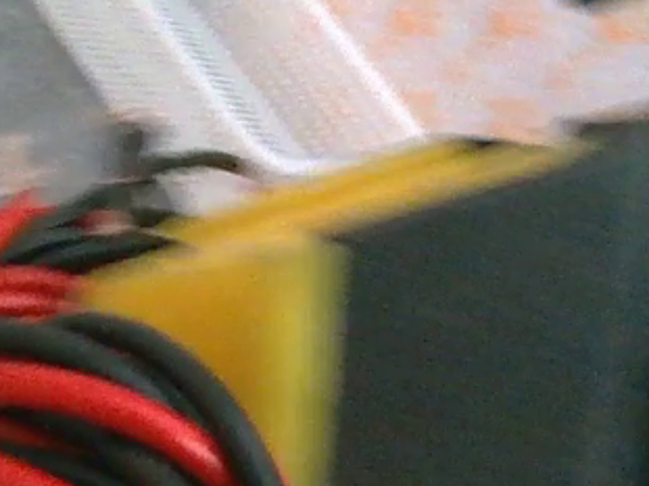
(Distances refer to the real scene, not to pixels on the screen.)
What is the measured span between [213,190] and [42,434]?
0.528 metres

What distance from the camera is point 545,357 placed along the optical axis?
3.03 inches

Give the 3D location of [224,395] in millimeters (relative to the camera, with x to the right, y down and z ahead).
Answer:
(-8, 12, 64)

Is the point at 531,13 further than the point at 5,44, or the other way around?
the point at 531,13

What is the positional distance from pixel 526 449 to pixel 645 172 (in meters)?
0.028

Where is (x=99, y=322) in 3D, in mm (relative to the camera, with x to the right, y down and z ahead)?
(-19, 7, 68)

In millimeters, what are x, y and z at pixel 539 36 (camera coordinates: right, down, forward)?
(179, -171, 724)

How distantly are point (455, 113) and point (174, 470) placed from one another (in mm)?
732

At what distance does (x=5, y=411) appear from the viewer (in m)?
0.064

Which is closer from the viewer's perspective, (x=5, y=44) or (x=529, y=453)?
(x=529, y=453)

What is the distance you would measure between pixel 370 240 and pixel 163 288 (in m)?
0.023

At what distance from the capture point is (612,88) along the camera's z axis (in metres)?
0.696

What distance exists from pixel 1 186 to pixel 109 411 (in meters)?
0.491

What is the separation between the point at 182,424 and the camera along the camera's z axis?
0.203ft

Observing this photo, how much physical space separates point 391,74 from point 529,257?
74.2cm

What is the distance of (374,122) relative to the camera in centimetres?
75.4

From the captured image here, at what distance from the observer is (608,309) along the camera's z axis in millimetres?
76

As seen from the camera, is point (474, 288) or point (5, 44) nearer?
point (474, 288)

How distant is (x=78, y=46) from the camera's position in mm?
641

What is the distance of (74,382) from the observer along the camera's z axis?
0.062 m

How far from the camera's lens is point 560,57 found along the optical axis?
2.347 feet

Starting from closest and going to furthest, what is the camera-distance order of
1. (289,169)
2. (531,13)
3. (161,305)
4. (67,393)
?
(67,393) < (161,305) < (289,169) < (531,13)

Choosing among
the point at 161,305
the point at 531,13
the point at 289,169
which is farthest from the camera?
the point at 531,13
